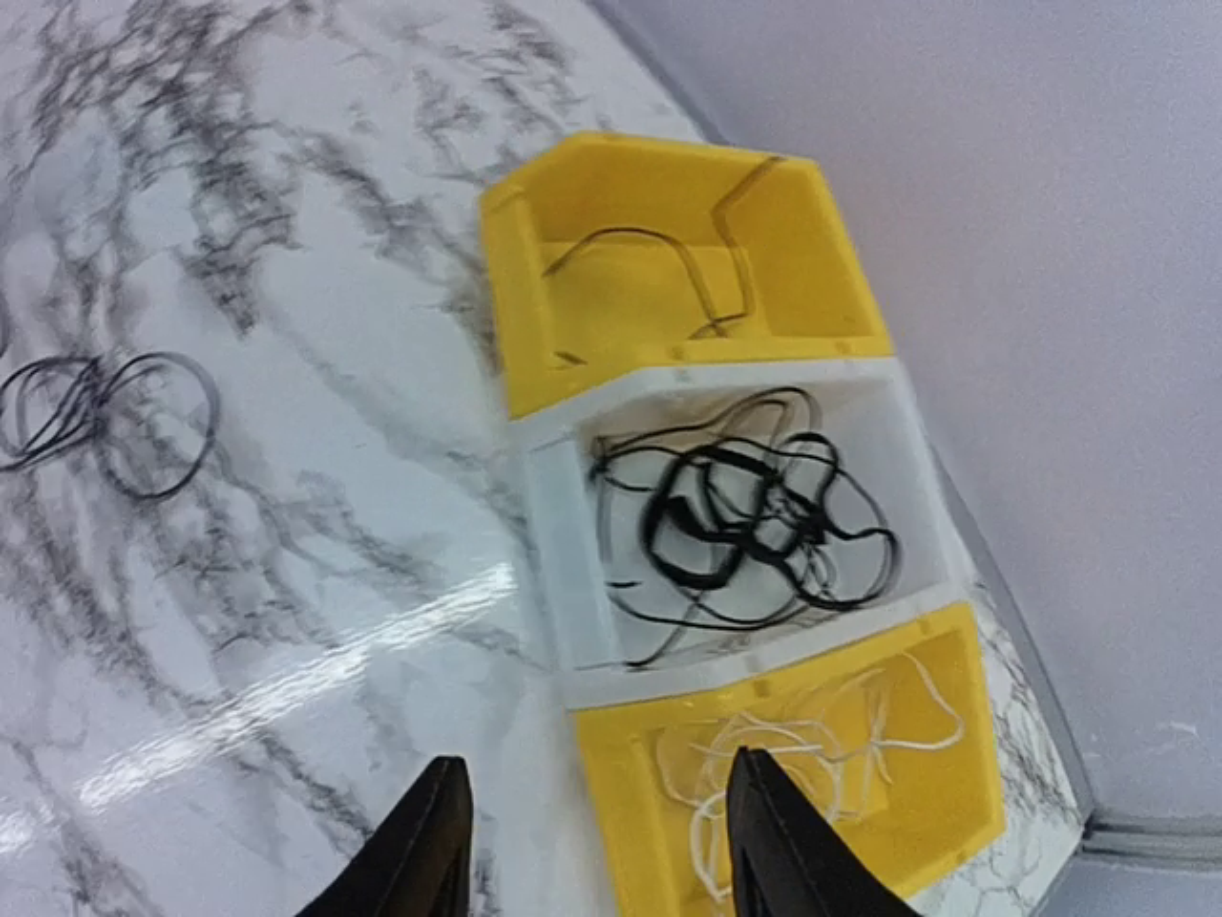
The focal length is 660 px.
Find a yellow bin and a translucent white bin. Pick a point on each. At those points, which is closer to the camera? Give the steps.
Yellow bin: pixel (642, 253), depth ≈ 35.9 cm
Translucent white bin: pixel (871, 421), depth ≈ 30.0 cm
Depths: 30.0 < 35.9
Closer: translucent white bin
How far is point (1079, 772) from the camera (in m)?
0.365
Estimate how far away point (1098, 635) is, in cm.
34.0
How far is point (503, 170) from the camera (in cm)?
35.5
